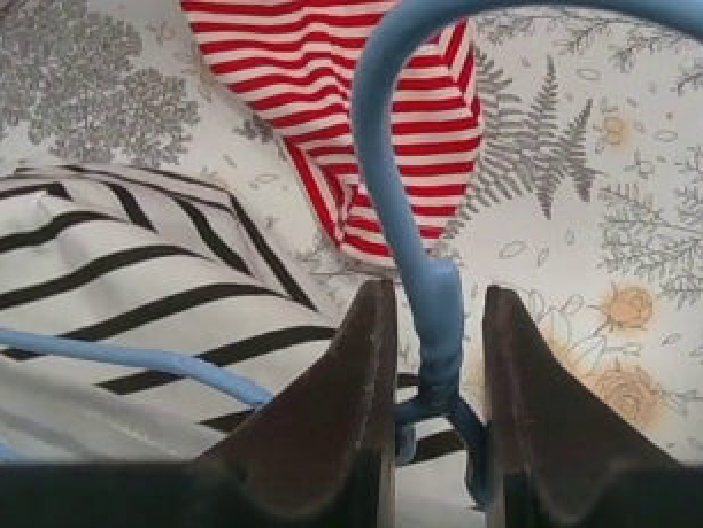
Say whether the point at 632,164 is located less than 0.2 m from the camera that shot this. No
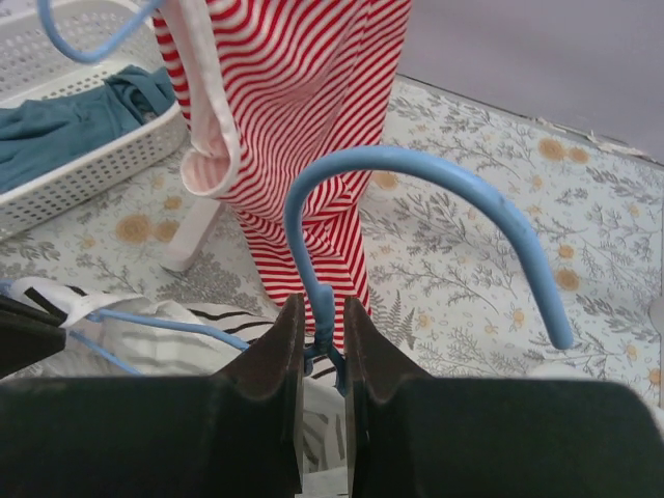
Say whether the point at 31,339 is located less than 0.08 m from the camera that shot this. No
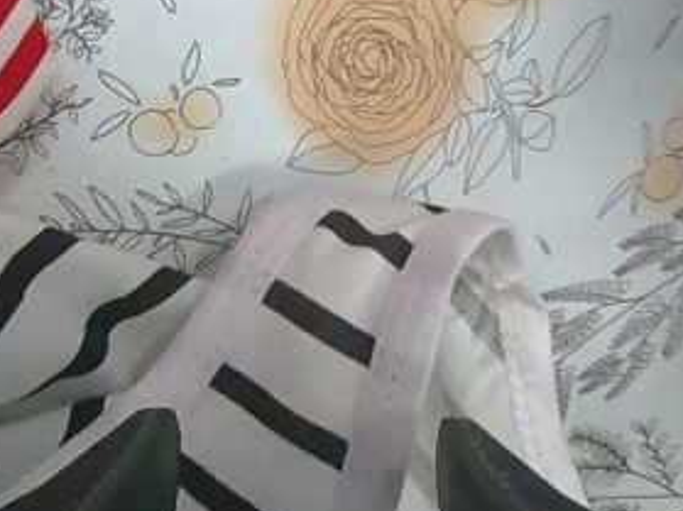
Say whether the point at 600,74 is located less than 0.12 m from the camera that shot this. No
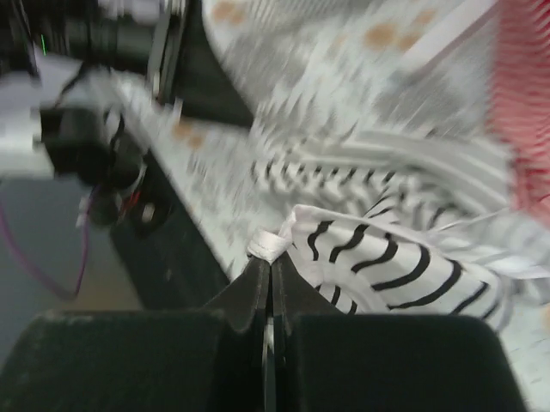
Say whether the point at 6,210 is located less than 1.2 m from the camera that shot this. Yes
